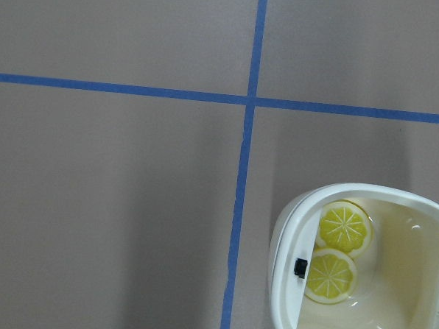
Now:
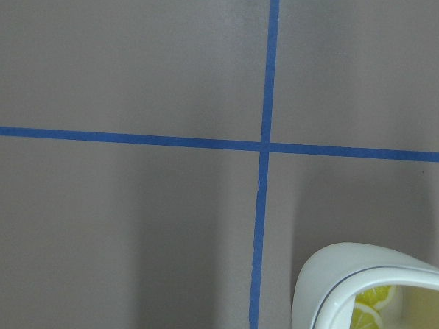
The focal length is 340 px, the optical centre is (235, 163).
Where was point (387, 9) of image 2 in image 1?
out of view
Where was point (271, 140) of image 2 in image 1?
[257, 95]
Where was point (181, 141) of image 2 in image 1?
[172, 93]
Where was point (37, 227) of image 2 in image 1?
[30, 169]
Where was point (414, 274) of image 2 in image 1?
[377, 185]
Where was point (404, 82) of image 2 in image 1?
[384, 46]
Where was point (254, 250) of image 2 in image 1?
[236, 198]
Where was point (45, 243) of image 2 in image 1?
[35, 185]
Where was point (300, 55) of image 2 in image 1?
[288, 18]
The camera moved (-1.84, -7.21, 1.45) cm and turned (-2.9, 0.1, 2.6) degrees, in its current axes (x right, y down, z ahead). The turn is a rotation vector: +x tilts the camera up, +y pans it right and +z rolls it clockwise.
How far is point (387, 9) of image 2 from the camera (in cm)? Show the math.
Match in image 1: out of view, so can't triangulate
Estimated depth ≈ 36.3 cm
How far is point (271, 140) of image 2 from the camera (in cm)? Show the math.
Match in image 1: (257, 95)
Lens distortion: small
Corrected for the turn = (257, 95) rotated by (2.9, -0.1, -2.6) degrees = (253, 76)
Disparity in y = 76 - 140 = -64 px
Pixels from centre = 76 - 163 = -87 px
Depth = (focal length · move down - pixels from centre · move ahead) / disparity = (340 · (-7.21) - (-87) · 1.45) / (-64) = (-2451.4 - (-126.15)) / (-64) = -2325.25 / (-64) = 36.3 cm
